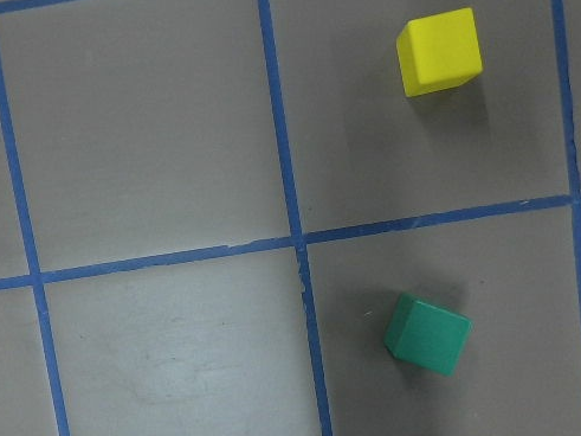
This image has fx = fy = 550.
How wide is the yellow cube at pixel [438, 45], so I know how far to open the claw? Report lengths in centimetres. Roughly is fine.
6cm, roughly.
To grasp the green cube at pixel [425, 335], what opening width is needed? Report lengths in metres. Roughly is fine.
Looks like 0.06m.
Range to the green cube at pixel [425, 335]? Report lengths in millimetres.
I'd say 449mm.
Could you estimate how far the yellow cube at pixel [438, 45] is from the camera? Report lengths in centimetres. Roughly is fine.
That's 42cm.
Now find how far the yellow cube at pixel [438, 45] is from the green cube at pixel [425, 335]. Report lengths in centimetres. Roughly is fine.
Approximately 23cm.
